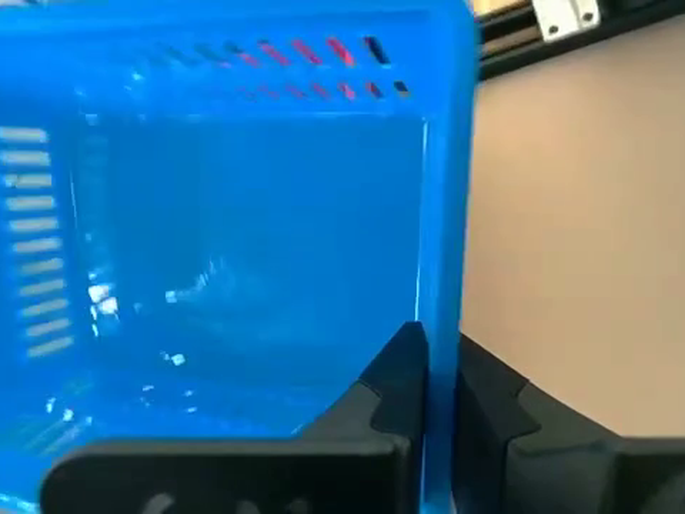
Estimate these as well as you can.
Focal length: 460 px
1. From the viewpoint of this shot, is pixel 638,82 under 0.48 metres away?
yep
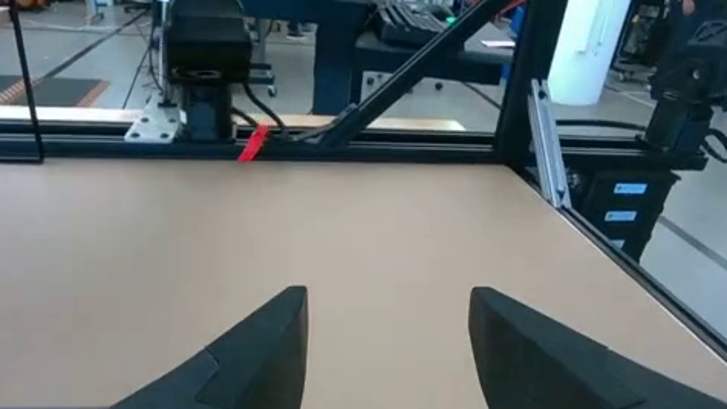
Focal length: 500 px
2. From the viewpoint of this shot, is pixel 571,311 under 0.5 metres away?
yep
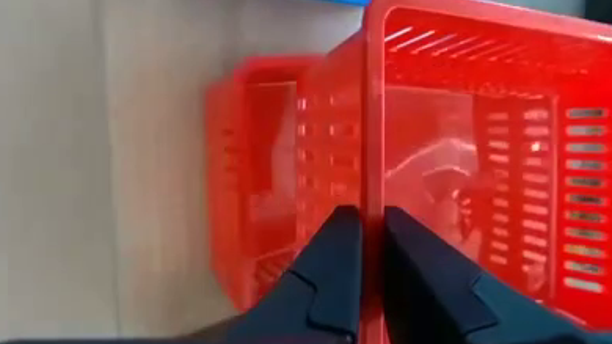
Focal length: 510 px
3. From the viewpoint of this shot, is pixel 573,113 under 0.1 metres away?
nope
